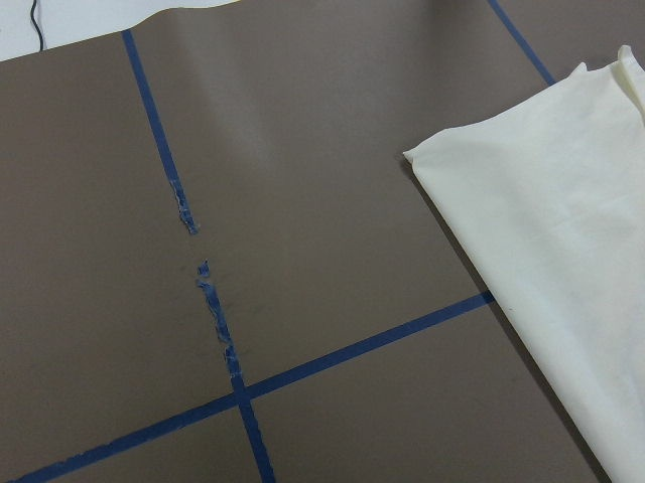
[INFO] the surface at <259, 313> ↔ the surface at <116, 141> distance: 0.219 metres
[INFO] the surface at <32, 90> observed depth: 0.464 metres
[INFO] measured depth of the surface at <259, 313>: 0.384 metres
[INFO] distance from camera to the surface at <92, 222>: 0.410 metres
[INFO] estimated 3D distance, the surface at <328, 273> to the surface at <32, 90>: 0.349 metres
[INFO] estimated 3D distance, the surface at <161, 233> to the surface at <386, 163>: 0.215 metres
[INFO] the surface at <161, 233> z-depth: 0.408 metres
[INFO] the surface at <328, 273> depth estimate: 0.399 metres
